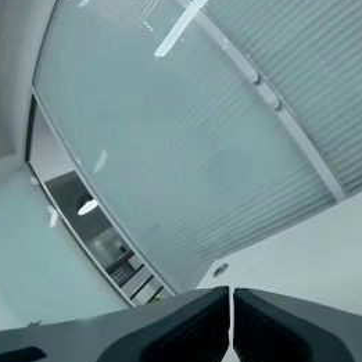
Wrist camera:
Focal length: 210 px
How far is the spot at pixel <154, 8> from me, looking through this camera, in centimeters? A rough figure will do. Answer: 68cm
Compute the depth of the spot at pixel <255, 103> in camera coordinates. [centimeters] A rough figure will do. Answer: 59cm
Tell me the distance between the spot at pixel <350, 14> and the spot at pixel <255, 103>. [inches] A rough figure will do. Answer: 15in
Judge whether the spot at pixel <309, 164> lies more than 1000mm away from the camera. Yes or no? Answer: no
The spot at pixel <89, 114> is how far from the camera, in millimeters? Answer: 1079mm
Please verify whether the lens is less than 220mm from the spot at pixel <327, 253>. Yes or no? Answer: no
